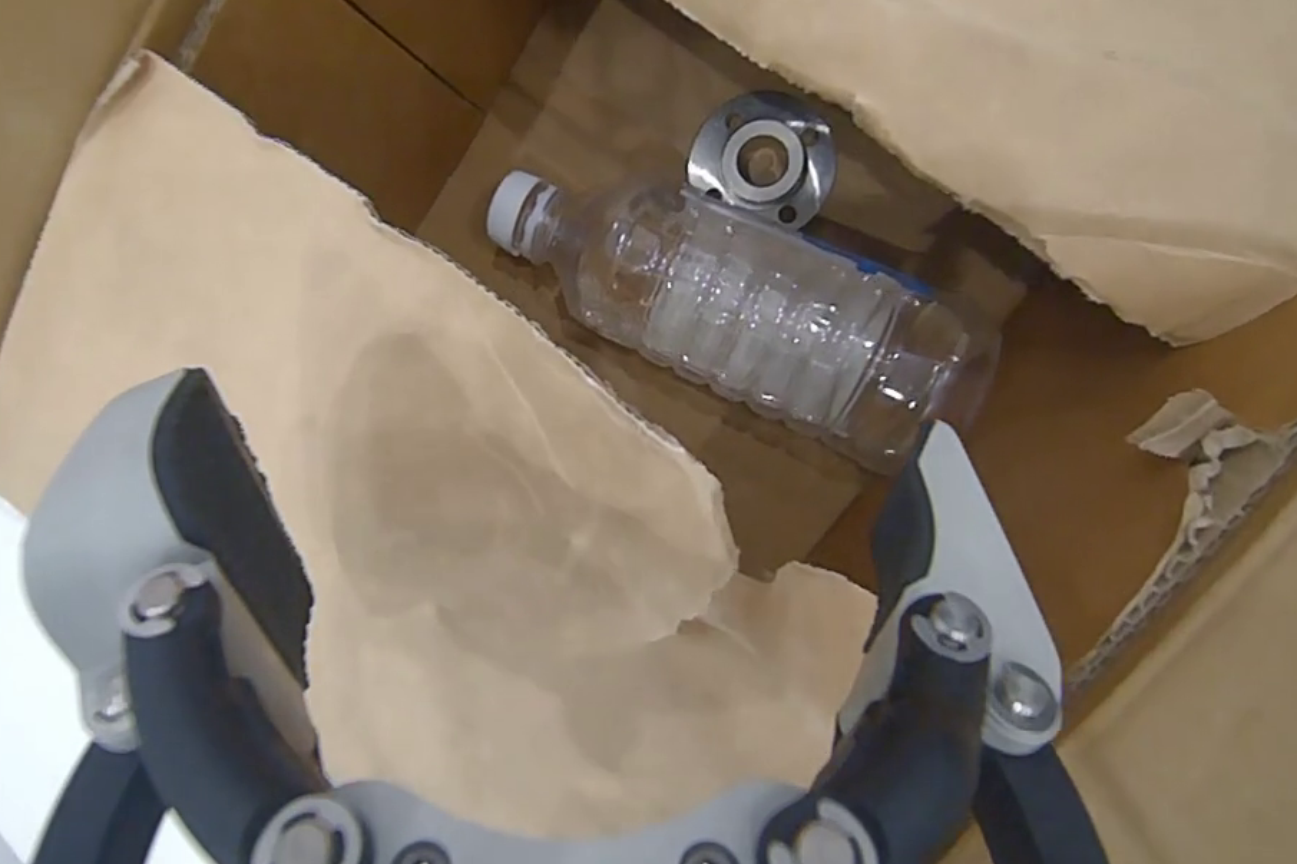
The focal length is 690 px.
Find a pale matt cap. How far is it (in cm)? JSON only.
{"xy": [518, 184], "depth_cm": 25.5}
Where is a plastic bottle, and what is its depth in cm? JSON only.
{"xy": [810, 347], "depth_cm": 23.8}
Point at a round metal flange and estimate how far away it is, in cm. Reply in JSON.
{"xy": [760, 152], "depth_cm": 25.6}
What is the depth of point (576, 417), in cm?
12.6
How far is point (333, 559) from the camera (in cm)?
14.7
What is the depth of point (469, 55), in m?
0.246
